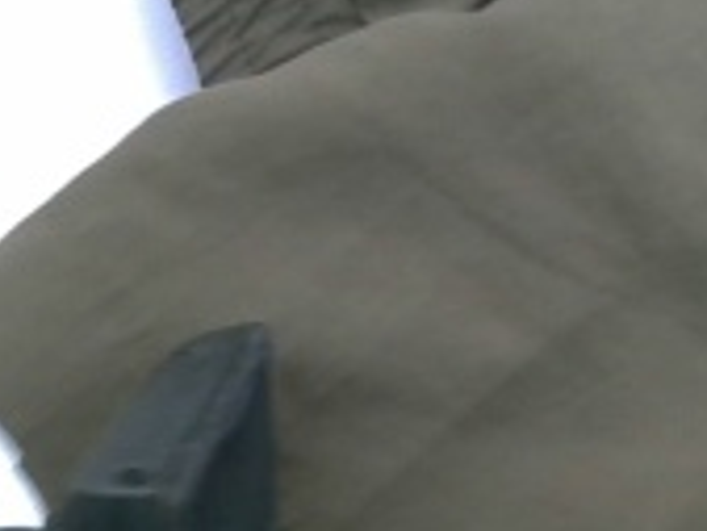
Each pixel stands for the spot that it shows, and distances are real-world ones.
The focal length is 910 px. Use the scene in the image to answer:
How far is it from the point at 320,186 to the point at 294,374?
0.090ft

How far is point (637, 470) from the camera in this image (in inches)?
4.38

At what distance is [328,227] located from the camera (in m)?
0.118

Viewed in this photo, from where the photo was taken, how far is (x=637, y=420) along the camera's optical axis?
0.115 meters

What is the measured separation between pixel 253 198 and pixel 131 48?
15.5 centimetres

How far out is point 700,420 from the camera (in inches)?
4.68

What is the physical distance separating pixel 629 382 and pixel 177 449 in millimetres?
65

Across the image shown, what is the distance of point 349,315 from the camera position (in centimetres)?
11.0

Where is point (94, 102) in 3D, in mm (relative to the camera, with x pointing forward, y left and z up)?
(246, 67, 42)

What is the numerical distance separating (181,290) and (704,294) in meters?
0.071

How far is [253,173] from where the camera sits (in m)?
0.120

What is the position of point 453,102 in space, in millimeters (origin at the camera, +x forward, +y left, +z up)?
(127, -14, 22)

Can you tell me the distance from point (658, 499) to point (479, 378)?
2.8 centimetres

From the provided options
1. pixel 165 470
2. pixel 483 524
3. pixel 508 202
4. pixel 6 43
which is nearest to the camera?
pixel 165 470

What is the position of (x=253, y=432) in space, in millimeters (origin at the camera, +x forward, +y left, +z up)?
(89, 10, -16)

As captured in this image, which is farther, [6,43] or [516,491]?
[6,43]

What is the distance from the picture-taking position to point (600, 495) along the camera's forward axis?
0.108m

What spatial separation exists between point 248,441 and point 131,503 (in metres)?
0.019

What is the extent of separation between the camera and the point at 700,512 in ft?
0.366

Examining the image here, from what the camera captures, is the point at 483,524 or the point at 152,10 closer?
the point at 483,524

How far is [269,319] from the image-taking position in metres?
0.110

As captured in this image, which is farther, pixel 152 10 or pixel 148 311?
pixel 152 10

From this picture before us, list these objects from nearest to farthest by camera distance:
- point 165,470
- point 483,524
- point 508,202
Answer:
point 165,470 < point 483,524 < point 508,202
